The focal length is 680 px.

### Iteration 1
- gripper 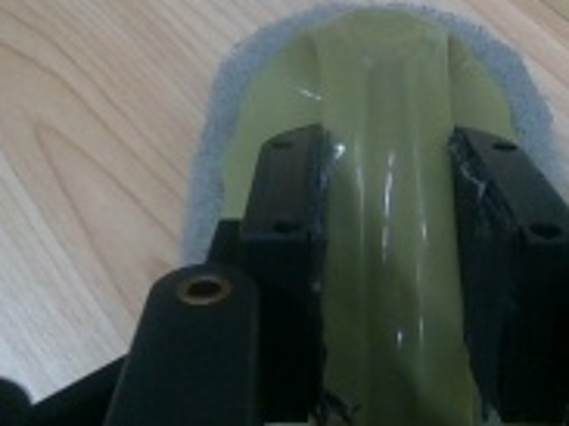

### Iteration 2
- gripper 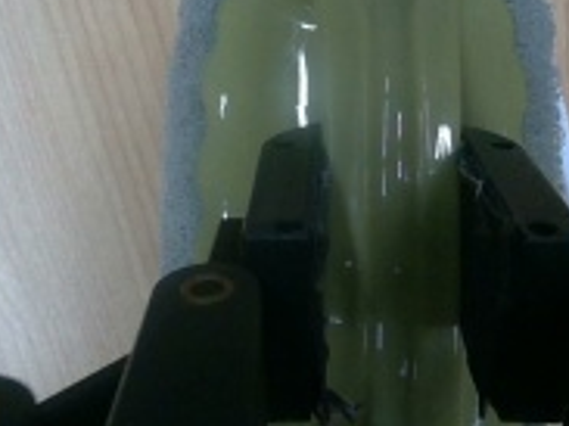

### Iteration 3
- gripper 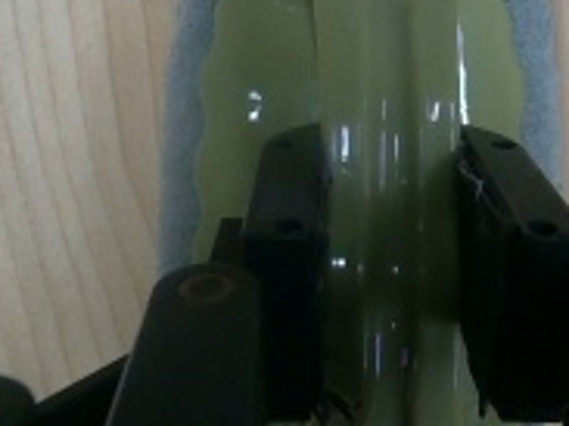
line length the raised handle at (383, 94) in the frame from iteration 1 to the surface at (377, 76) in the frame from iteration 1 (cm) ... 0.4
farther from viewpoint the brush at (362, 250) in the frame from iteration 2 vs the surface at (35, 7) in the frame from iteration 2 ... surface at (35, 7) in the frame from iteration 2
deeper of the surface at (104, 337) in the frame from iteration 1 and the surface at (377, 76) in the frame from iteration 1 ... surface at (104, 337) in the frame from iteration 1
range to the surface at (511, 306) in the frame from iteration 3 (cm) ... 7.7
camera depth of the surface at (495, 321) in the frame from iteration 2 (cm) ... 8.0
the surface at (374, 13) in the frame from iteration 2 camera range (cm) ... 9.7
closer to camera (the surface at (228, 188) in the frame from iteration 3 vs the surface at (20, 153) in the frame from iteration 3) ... surface at (228, 188) in the frame from iteration 3
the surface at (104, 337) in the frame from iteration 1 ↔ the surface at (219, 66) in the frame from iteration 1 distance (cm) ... 7.3
